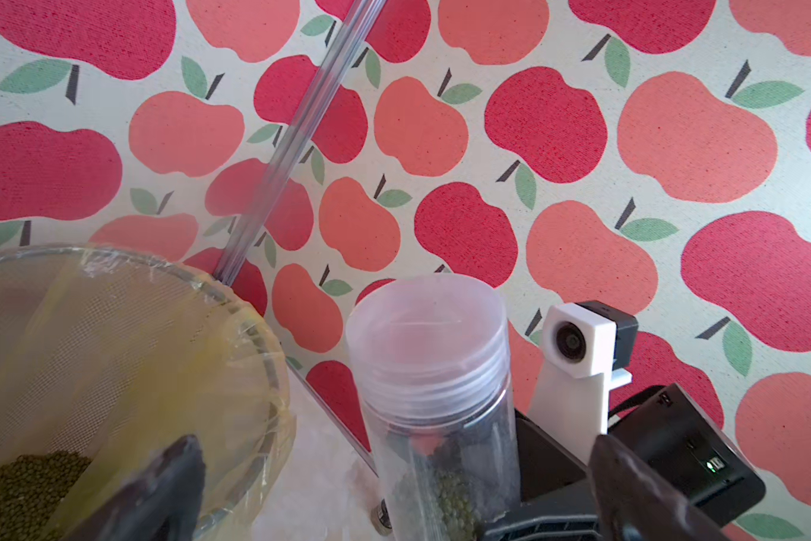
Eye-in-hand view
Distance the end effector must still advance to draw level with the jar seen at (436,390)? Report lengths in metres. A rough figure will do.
~0.03 metres
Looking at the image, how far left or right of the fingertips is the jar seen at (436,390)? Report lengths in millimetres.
right 13 millimetres
